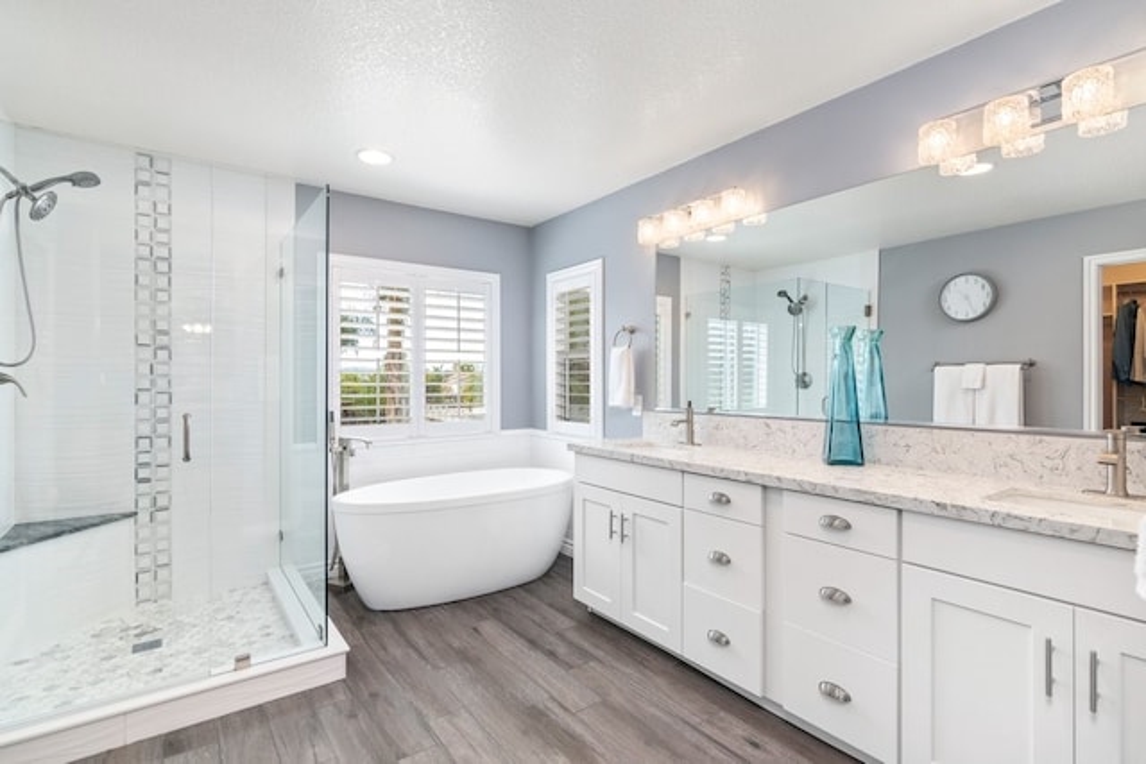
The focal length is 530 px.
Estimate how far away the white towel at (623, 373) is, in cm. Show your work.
Edge pixels: (622, 345), (621, 408)
Real span ≈ 38.2 cm
Span in the image = √((622 - 621)² + (408 - 345)²) = 63 px
Depth = focal length × real span / span in the image = 530 × 38.2 / 63 = 321.4 cm
